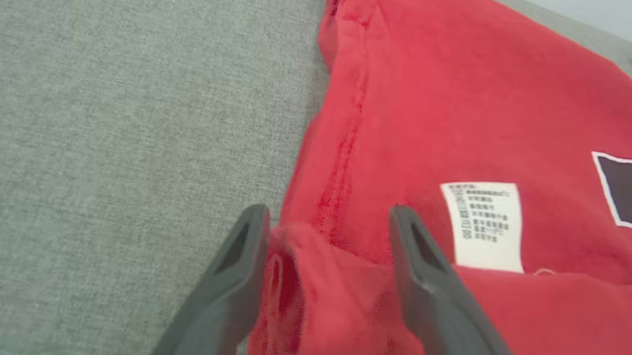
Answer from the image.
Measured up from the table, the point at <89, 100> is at 0.0 cm.
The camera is 12.4 cm above the table.
